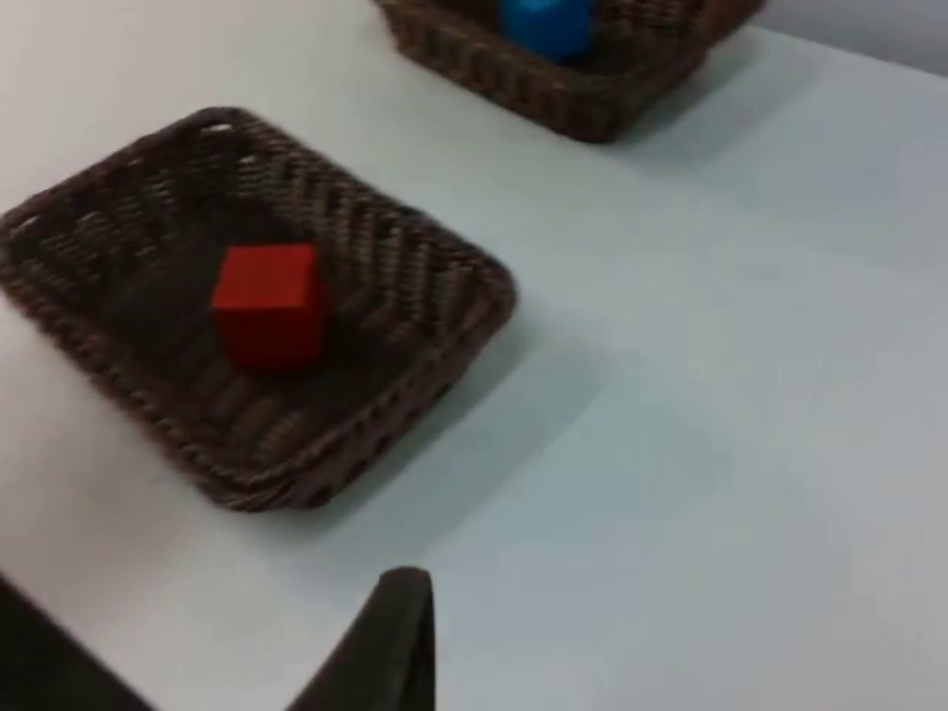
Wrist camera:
[INFO] the red cube at pixel column 268, row 304 aperture needed: 6 cm.
[INFO] the red cube at pixel column 268, row 304 vs the blue cube at pixel column 547, row 24 nearer: The red cube.
